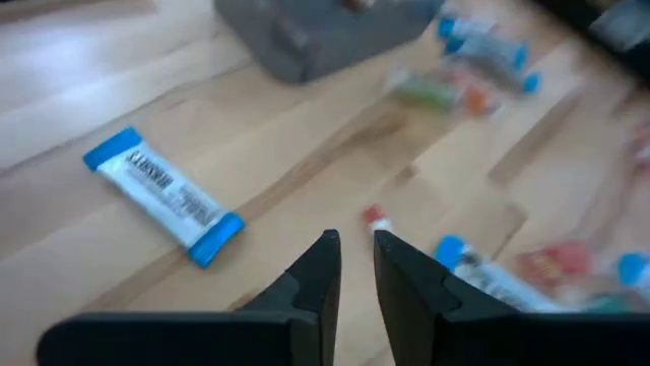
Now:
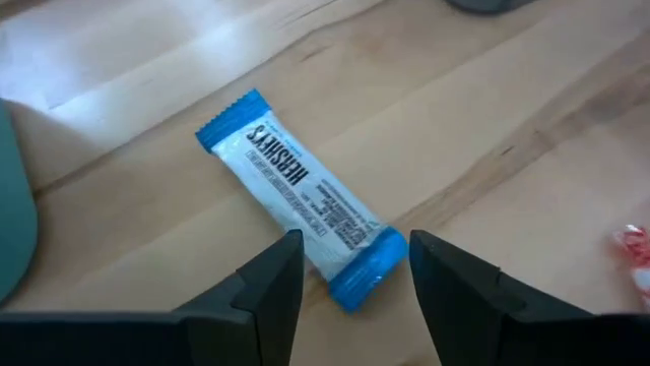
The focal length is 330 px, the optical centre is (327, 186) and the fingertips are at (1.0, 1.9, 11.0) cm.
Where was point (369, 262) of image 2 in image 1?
[216, 234]
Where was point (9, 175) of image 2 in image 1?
out of view
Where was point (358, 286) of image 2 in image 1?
[209, 250]
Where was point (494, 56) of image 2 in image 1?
[299, 110]
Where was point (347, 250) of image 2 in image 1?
[201, 228]
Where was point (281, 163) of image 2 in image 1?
[153, 174]
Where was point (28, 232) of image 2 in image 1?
out of view
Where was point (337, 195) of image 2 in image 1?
[194, 193]
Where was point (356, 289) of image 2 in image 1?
[208, 252]
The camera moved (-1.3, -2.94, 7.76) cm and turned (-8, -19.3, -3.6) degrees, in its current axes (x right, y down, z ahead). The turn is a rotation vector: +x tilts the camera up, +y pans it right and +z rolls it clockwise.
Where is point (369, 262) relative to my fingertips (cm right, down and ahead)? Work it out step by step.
Same point in image 1: (216, 234)
Lens distortion: small
With the camera's turn undone = (216, 234) rotated by (8, 19.3, 3.6) degrees = (330, 183)
Parallax in y = 183 - 262 = -79 px
Pixels from centre = 183 - 186 = -3 px
Depth = (focal length * move down - pixels from centre * move ahead) / parallax = (330 * (-2.94) - (-3) * 7.76) / (-79) = (-970.2 - (-23.28)) / (-79) = -946.92 / (-79) = 12.0 cm
Right of the camera = (x - centre x) * depth / focal length = (369 - 327) * 12.0 / 330 = 1.5 cm
Down from the camera = (y - centre y) * depth / focal length = (262 - 186) * 12.0 / 330 = 2.8 cm
Offset = (right, down, depth) - fingertips = (1.5, 2.8, 12.0) - (1.0, 1.9, 11.0) = (0.5, 0.9, 1.0) cm
Between the fingers? maybe
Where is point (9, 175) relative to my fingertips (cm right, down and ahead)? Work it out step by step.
Same point in image 1: out of view, so can't triangulate
Estimated depth ≈ 12.9 cm
Right of the camera ≈ -12.6 cm
Down from the camera ≈ -0.4 cm
Offset = (right, down, depth) - fingertips = (-12.6, -0.4, 12.9) - (1.0, 1.9, 11.0) = (-13.6, -2.3, 1.9) cm
Between the fingers? no
